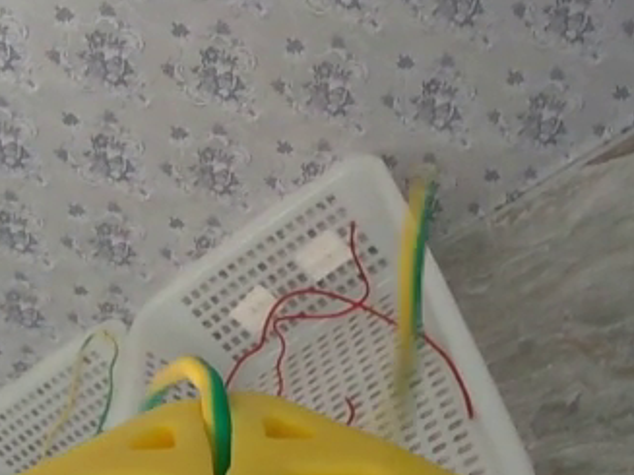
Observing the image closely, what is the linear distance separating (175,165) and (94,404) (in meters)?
0.262

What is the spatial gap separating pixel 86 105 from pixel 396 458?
0.540 meters

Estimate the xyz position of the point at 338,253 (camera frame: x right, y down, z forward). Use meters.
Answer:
(0.016, 0.012, 0.640)

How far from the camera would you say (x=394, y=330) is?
0.608m

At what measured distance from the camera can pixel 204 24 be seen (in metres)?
0.542

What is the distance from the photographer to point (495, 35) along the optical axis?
576mm

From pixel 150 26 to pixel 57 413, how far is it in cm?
39.6

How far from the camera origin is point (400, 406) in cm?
55.9

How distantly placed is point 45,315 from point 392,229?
1.066 feet

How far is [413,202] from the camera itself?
65.4 cm

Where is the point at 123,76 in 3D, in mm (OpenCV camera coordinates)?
(-148, -123, 559)

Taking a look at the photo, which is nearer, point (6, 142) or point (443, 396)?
point (443, 396)

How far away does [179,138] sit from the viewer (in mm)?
595

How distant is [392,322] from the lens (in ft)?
2.013

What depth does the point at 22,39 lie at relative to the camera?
53.1cm

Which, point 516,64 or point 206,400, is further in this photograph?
point 516,64

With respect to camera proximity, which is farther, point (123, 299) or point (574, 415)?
point (123, 299)
